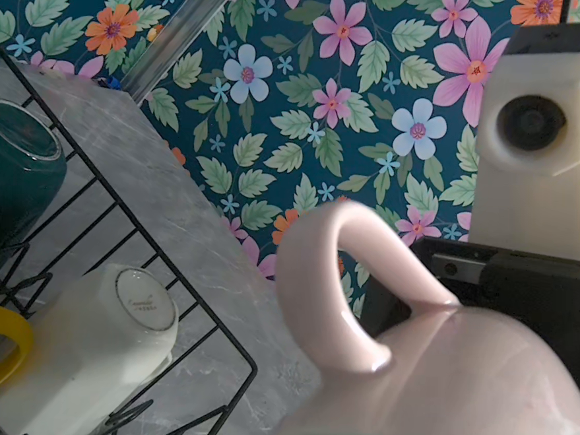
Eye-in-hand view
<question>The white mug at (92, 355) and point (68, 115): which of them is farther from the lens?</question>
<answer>Point (68, 115).</answer>
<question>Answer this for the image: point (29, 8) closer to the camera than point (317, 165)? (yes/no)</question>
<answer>Yes.</answer>
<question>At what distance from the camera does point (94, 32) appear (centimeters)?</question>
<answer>70.0 centimeters.</answer>
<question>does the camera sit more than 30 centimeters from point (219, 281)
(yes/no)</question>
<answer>Yes.</answer>
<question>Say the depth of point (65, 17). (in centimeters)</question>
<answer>64.7 centimeters.</answer>
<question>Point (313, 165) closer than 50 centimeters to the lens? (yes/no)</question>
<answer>No.</answer>
